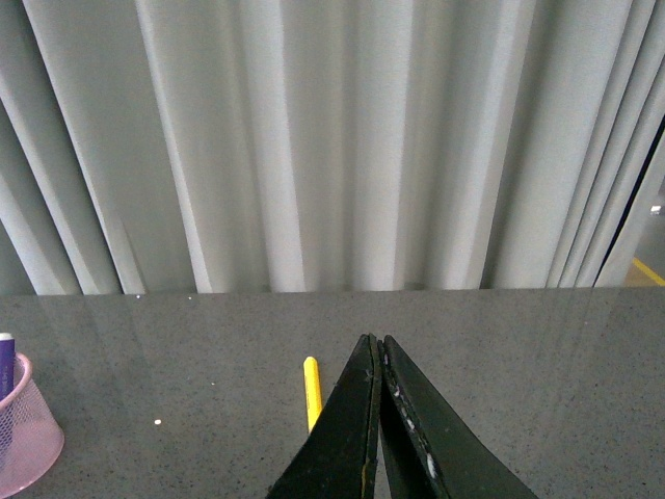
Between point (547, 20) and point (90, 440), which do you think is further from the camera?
point (547, 20)

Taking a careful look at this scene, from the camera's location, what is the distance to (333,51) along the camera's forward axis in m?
0.515

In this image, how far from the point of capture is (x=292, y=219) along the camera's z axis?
0.580m

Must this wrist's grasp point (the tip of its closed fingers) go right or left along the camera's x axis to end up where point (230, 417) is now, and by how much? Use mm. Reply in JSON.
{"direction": "left", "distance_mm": 116}

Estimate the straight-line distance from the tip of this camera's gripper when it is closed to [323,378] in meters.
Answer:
0.398

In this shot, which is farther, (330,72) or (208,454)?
(330,72)

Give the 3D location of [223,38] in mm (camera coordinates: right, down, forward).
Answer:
(-134, -266, 506)

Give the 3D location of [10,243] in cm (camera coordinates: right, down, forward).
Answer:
(-49.0, -1.6, 62.4)

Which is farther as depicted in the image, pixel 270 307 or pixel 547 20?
pixel 270 307

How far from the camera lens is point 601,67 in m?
0.454

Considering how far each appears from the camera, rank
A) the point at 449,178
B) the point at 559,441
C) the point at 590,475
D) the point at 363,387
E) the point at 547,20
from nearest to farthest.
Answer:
1. the point at 363,387
2. the point at 590,475
3. the point at 559,441
4. the point at 547,20
5. the point at 449,178

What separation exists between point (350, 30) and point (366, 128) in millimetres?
118

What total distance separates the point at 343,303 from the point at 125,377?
11.87 inches

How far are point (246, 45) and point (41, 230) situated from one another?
1.258 ft

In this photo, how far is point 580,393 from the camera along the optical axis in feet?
1.489

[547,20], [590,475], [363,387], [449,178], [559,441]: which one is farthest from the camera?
[449,178]

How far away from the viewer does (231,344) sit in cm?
53.6

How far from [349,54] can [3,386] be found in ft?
1.662

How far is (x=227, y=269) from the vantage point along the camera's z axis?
0.650 m

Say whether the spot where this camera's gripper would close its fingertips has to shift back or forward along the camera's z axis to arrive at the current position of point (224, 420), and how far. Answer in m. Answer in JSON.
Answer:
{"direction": "forward", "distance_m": 0.328}

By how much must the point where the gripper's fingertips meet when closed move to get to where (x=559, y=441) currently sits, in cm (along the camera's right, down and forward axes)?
(21.4, 16.1, 30.1)

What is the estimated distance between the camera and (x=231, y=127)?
0.566m

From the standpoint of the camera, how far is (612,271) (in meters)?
0.633

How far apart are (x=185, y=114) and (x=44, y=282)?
0.359 metres

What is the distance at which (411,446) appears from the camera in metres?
0.067

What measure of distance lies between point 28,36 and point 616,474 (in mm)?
752

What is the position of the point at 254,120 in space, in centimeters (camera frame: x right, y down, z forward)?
(-10.4, -17.7, 54.4)
